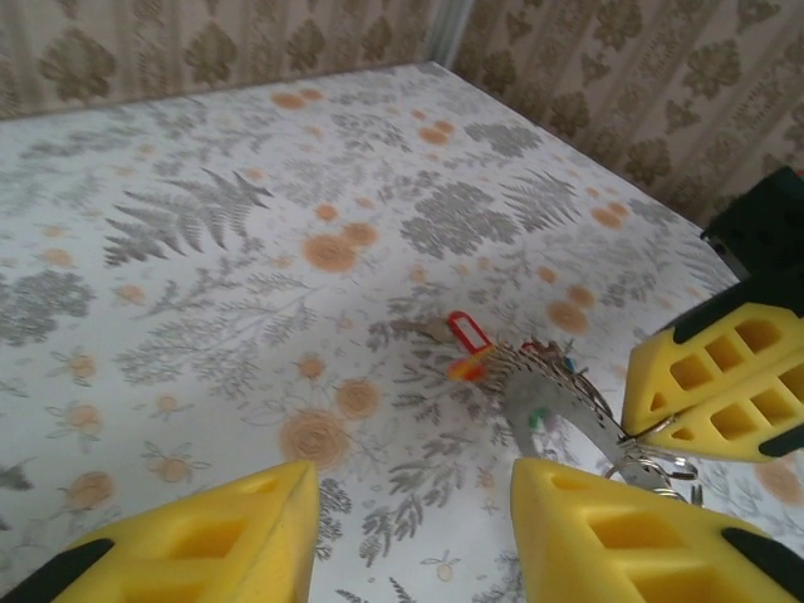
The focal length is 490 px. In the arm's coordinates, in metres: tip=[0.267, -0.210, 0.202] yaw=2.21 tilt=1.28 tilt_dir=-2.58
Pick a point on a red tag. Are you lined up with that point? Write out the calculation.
Red tag: at (469, 333)
Spot straight below the gripper: below the picture
Gap right in the picture ~ 0.096 m
Gap up in the picture ~ 0.226 m
Picture right, in the arm's axes = (cos(yaw), sin(yaw)) = (cos(2.21), sin(2.21)) = (-0.597, 0.803)
Picture up, in the arm's axes = (-sin(yaw), cos(yaw)) = (-0.803, -0.597)
Move = gap right * picture right + gap up * picture up = 0.096 * (-0.597, 0.803) + 0.226 * (-0.803, -0.597) = (-0.239, -0.058) m
Target = tip + move = (0.267, -0.210) + (-0.239, -0.058) = (0.028, -0.268) m
Distance to move = sqrt((-0.239)**2 + (-0.058)**2) = 0.246 m
Lined up (within 0.02 m)? 0.246 >= 0.02, so no
